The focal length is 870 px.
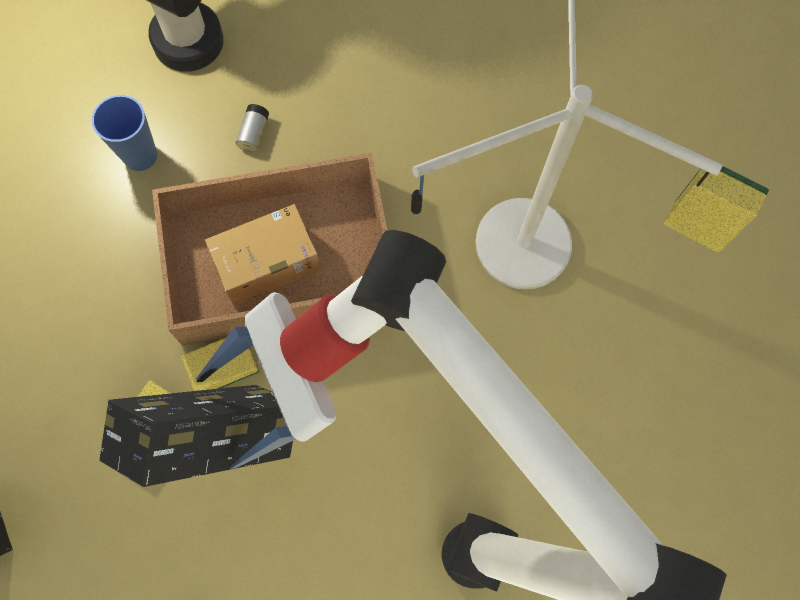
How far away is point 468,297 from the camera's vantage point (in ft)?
3.958

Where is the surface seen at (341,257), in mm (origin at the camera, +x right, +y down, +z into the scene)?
(-82, -60, 1219)

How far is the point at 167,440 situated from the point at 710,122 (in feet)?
3.009

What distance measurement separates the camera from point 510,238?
1.219 metres

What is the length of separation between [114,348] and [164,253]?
15.3 cm

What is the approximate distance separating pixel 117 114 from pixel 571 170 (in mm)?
648

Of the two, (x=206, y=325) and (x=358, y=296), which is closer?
(x=358, y=296)

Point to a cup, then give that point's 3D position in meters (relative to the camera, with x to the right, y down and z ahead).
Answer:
(120,125), at (-0.394, -0.246, 1.226)

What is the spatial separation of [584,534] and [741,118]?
0.860 meters

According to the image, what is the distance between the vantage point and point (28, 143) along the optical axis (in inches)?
50.07

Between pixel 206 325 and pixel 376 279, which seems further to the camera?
pixel 206 325

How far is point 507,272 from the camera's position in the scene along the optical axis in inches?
47.38

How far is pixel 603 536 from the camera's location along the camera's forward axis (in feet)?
2.144

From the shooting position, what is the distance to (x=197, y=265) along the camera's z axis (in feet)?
3.981

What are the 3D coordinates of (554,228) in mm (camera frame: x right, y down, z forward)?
(217, -101, 1224)

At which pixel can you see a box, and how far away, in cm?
(263,254), 115.0 cm

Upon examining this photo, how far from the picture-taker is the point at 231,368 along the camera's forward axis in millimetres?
1146

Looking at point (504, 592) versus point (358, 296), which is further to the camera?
point (504, 592)

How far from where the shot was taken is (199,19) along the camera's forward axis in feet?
4.138
